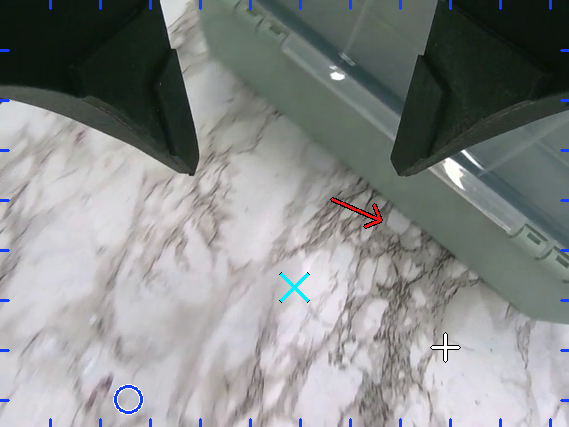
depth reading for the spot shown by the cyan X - 286 mm
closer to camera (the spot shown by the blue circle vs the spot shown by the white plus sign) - the spot shown by the blue circle
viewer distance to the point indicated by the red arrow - 315 mm
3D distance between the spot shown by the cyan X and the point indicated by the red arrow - 100 mm
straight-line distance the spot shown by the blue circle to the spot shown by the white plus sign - 250 mm
